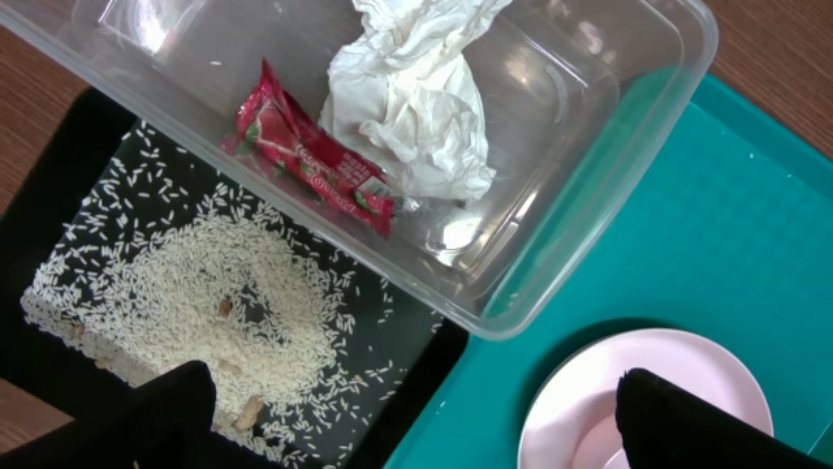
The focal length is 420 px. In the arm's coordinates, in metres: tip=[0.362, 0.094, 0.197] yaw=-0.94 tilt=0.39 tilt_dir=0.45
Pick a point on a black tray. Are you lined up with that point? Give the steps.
Black tray: at (47, 369)
Spot straight below the gripper: (399, 291)
Error right in the picture ≈ -0.236 m
Error up in the picture ≈ -0.074 m
Picture right, in the arm's axes = (cos(yaw), sin(yaw)) = (cos(-0.94), sin(-0.94)) = (0.590, -0.808)
Picture up, in the arm's axes = (-sin(yaw), cos(yaw)) = (0.808, 0.590)
Move = error right · picture right + error up · picture up = -0.236 · (0.590, -0.808) + (-0.074) · (0.808, 0.590) = (-0.199, 0.147) m
Target = tip + move = (0.362, 0.094) + (-0.199, 0.147) = (0.163, 0.241) m
Length of the move = √((-0.199)² + 0.147²) = 0.247 m
Lined up (within 0.02 m)? 0.247 ≥ 0.02, so no
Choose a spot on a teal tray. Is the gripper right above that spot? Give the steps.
Teal tray: at (707, 265)
Spot straight below the gripper: (399, 291)
Error right in the picture ≈ 0.230 m
Error up in the picture ≈ 0.000 m
Picture right, in the arm's axes = (cos(yaw), sin(yaw)) = (cos(-0.94), sin(-0.94)) = (0.590, -0.808)
Picture up, in the arm's axes = (-sin(yaw), cos(yaw)) = (0.808, 0.590)
Move = error right · picture right + error up · picture up = 0.230 · (0.590, -0.808) + 0.000 · (0.808, 0.590) = (0.136, -0.186) m
Target = tip + move = (0.362, 0.094) + (0.136, -0.186) = (0.498, -0.092) m
Length of the move = √(0.136² + (-0.186)²) = 0.230 m
Lined up (within 0.02 m)? 0.230 ≥ 0.02, so no
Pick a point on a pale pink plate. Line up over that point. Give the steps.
Pale pink plate: at (570, 440)
Spot straight below the gripper: (399, 291)
Error right in the picture ≈ 0.131 m
Error up in the picture ≈ -0.132 m
Picture right, in the arm's axes = (cos(yaw), sin(yaw)) = (cos(-0.94), sin(-0.94)) = (0.590, -0.808)
Picture up, in the arm's axes = (-sin(yaw), cos(yaw)) = (0.808, 0.590)
Move = error right · picture right + error up · picture up = 0.131 · (0.590, -0.808) + (-0.132) · (0.808, 0.590) = (-0.029, -0.184) m
Target = tip + move = (0.362, 0.094) + (-0.029, -0.184) = (0.333, -0.090) m
Length of the move = √((-0.029)² + (-0.184)²) = 0.186 m
Lined up already (within 0.02 m)? 0.186 ≥ 0.02, so no
